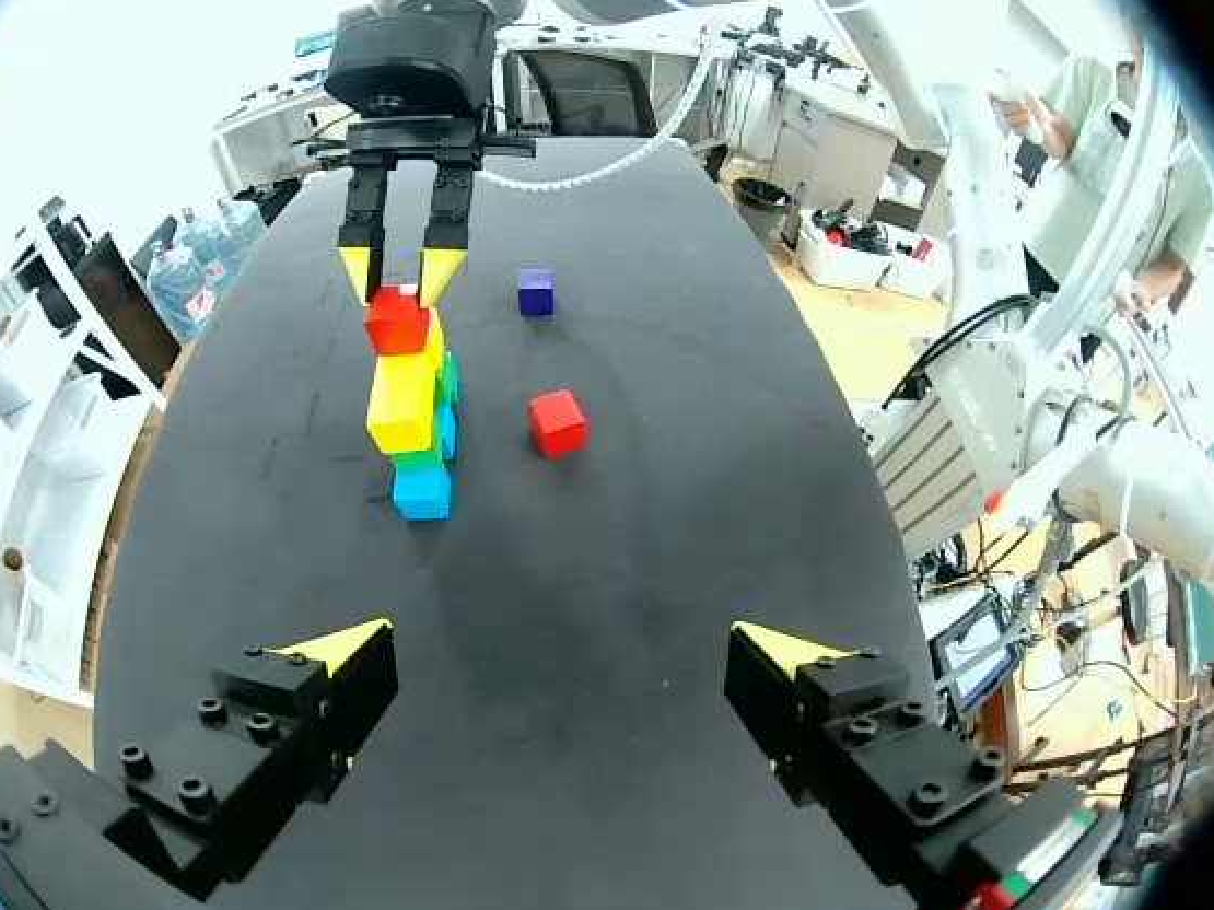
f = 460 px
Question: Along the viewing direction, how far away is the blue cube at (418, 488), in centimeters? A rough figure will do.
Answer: 28

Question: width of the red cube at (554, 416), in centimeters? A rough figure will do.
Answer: 4

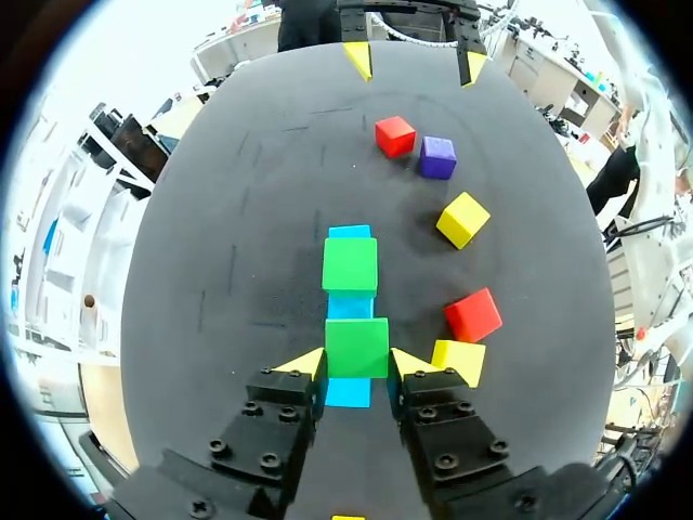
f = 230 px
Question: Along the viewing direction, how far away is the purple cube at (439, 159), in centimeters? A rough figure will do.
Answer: 18

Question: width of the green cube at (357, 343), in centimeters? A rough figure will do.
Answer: 3

